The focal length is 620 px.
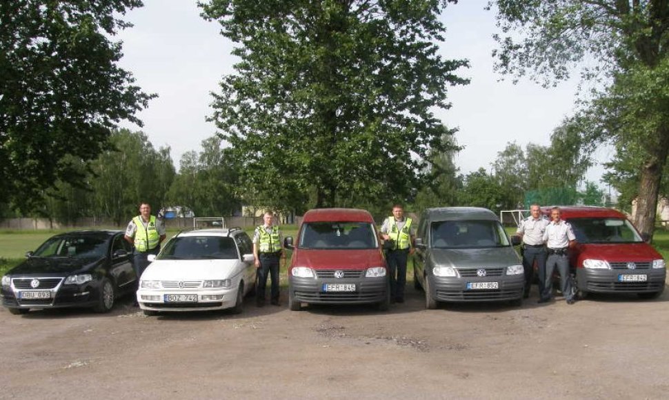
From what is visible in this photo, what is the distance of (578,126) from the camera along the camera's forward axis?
2381 centimetres

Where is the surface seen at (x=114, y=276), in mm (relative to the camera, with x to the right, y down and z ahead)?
(-4192, 1463, 11734)

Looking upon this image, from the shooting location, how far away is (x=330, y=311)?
36.9 feet

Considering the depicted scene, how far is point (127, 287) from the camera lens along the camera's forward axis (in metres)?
12.4

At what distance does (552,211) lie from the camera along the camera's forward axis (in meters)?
12.1

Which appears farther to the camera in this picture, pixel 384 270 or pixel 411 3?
pixel 411 3

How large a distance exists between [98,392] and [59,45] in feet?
54.0

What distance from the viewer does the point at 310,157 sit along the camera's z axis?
780 inches

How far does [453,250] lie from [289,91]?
11176mm

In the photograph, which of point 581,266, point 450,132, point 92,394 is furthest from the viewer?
point 450,132

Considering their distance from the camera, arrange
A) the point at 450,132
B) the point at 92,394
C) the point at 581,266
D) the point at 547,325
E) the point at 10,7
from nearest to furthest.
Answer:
the point at 92,394, the point at 547,325, the point at 581,266, the point at 10,7, the point at 450,132

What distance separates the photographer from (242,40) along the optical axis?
22.1m

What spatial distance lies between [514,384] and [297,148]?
1523cm

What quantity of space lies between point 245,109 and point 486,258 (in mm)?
13429

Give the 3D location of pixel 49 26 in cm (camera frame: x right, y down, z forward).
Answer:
(-887, -540, 1919)

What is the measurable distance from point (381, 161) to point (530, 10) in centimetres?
905

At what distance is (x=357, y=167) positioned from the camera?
65.5 feet

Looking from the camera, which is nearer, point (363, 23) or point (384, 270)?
point (384, 270)

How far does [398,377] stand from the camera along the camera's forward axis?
6559 millimetres

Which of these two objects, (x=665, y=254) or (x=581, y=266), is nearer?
(x=581, y=266)

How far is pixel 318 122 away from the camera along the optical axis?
832 inches

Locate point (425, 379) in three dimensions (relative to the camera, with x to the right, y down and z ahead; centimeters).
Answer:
(95, 189, 648)

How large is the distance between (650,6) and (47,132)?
65.5 ft
